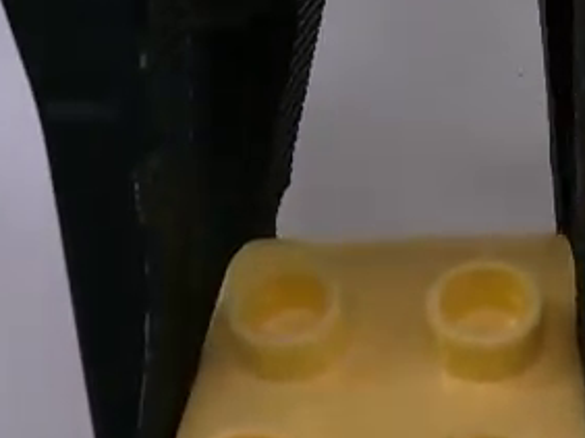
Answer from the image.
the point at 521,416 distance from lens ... 0.068 meters
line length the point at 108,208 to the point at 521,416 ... 0.039 meters
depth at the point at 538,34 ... 0.180 meters
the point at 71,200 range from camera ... 0.070 meters
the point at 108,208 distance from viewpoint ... 0.069 meters
